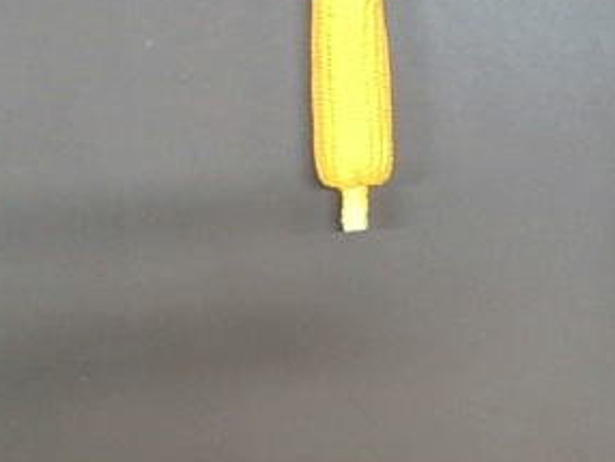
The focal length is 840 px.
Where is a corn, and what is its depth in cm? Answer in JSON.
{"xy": [351, 59], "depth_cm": 51.1}
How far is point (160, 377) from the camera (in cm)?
59.0
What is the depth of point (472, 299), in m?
0.575
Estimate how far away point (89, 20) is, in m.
0.552
